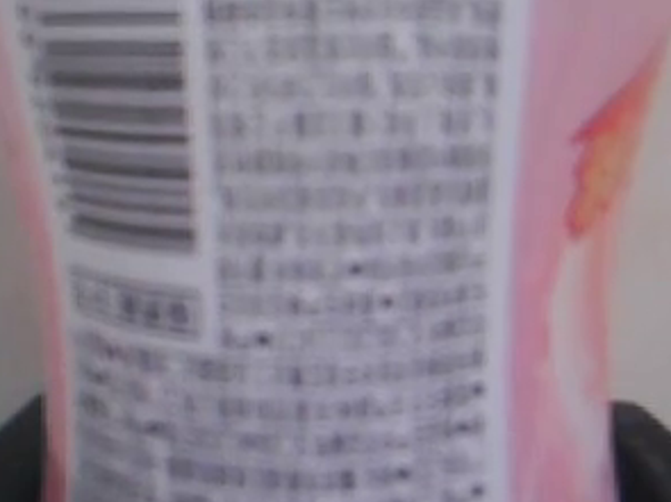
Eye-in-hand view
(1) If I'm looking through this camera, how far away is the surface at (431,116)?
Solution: It's 7.0 centimetres away.
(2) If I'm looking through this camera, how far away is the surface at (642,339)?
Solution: It's 13.4 centimetres away.
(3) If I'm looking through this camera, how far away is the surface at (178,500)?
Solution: It's 7.6 centimetres away.
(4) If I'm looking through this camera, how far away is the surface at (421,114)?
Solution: It's 7.0 centimetres away.
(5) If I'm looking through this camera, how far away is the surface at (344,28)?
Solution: It's 6.6 centimetres away.
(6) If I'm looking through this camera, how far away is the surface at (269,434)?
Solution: It's 7.3 centimetres away.
